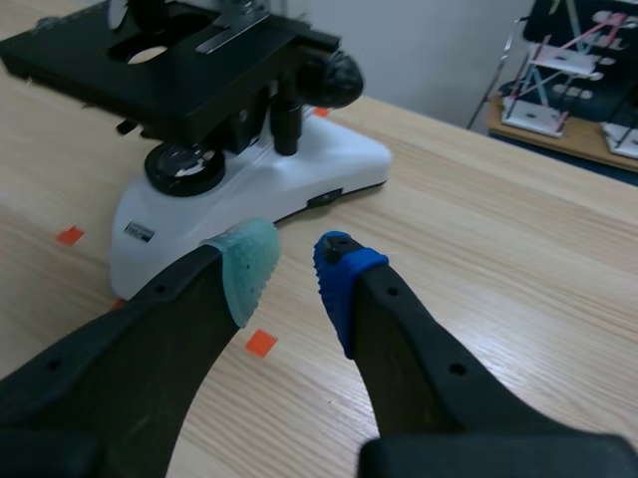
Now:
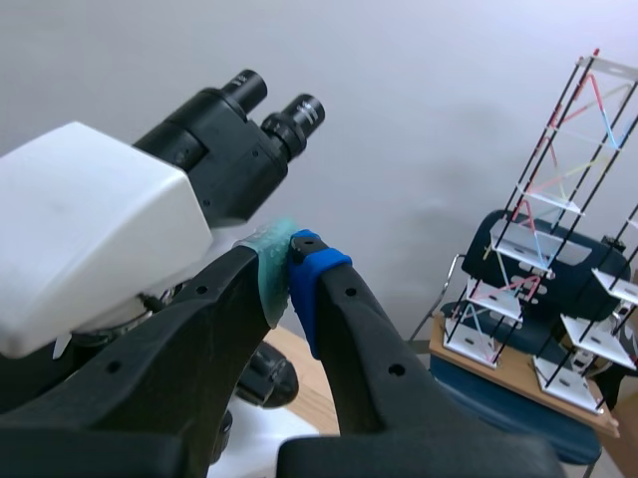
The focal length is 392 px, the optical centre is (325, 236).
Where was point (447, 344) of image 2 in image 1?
[506, 120]
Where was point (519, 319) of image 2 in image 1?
[592, 75]
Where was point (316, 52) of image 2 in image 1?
out of view
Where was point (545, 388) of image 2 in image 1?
[614, 149]
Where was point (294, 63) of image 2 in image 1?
out of view
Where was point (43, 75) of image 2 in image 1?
out of view
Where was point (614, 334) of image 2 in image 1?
out of view
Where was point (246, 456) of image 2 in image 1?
[321, 163]
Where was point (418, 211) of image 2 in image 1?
out of view
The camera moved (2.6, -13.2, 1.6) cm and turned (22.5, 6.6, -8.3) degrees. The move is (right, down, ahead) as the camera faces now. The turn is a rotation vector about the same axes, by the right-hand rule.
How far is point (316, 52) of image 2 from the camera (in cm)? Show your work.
In image 1: out of view, so can't triangulate
Depth by eye ~ 101.1 cm
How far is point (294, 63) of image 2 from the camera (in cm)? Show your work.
In image 1: out of view, so can't triangulate
Depth by eye ~ 101.6 cm
